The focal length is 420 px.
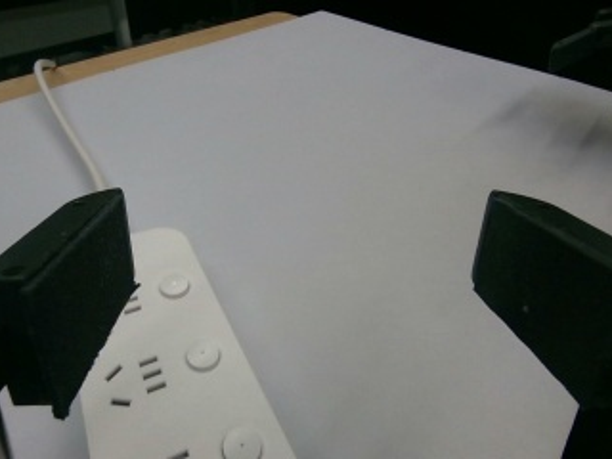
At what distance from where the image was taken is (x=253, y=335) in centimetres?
22.6

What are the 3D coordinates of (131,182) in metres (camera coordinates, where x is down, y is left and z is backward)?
(-0.037, 0.139, -0.319)

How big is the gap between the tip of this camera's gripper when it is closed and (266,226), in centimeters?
18.5

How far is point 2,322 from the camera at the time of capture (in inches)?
2.41

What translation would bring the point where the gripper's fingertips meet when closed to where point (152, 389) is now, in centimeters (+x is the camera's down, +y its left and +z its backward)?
(6.3, 6.4, -5.3)

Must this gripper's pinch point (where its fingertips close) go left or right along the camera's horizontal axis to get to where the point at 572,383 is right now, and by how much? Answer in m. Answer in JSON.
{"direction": "right", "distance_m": 0.046}

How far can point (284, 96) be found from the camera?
46.4 cm

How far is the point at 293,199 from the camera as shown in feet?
1.052

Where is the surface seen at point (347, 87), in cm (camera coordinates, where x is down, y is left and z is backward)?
(-16.9, -4.8, -49.9)

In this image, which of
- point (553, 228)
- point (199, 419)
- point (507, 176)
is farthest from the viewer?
point (507, 176)

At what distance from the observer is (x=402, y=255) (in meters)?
0.286

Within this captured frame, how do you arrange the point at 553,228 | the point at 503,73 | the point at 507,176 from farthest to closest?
the point at 503,73
the point at 507,176
the point at 553,228

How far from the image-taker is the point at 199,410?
0.162 metres

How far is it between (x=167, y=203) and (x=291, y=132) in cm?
15.1

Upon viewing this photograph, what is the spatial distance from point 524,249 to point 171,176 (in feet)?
0.955

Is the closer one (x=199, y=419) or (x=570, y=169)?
(x=199, y=419)

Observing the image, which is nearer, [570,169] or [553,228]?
[553,228]

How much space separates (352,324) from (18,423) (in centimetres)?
17.1

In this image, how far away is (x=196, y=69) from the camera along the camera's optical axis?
508 mm

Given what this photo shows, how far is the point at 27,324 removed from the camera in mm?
61

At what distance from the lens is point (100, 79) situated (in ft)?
1.531

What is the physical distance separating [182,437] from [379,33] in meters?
0.675

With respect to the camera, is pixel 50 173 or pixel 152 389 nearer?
pixel 152 389

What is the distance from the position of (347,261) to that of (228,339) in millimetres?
112

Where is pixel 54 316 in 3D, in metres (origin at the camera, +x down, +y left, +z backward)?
(0.015, 0.042, -0.066)

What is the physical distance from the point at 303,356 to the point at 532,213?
157 millimetres

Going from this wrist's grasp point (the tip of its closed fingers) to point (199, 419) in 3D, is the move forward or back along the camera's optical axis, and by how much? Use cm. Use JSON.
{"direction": "forward", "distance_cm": 4.7}
